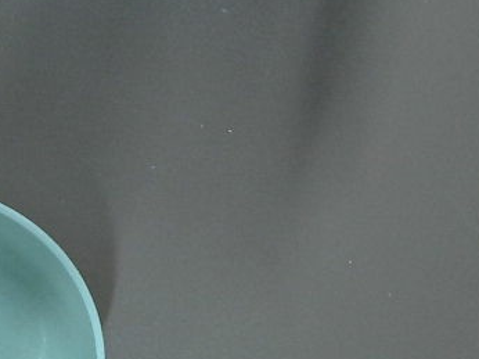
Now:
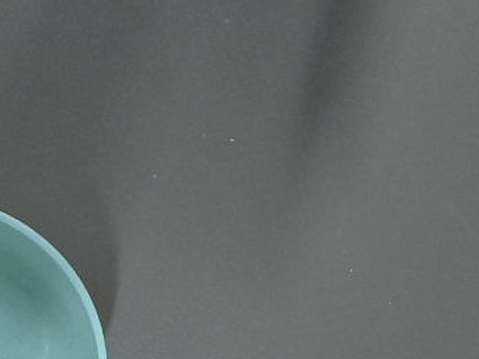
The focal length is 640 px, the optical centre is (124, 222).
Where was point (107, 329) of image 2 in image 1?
[105, 321]
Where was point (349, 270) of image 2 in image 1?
[348, 262]
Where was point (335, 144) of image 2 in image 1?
[334, 135]
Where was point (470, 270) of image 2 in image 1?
[469, 262]
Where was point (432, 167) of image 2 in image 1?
[432, 157]
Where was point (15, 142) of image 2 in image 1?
[12, 133]
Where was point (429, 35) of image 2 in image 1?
[429, 24]
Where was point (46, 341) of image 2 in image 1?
[44, 333]
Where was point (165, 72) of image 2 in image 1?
[163, 63]
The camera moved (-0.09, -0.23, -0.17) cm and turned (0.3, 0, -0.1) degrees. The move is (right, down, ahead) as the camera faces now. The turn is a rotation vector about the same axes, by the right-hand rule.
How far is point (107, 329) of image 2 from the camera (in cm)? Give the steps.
Match in image 1: (105, 321)
Lens distortion: small
Corrected for the turn = (105, 321) rotated by (-0.3, 0, 0.1) degrees = (105, 324)
Disparity in y = 324 - 329 = -5 px, too small to triangulate
Depth by eye ≈ 29.7 cm
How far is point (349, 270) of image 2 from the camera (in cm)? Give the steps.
Match in image 1: (348, 262)
Lens distortion: small
Corrected for the turn = (348, 262) rotated by (-0.3, 0, 0.1) degrees = (348, 266)
Disparity in y = 266 - 270 = -4 px, too small to triangulate
Depth by eye ≈ 29.6 cm
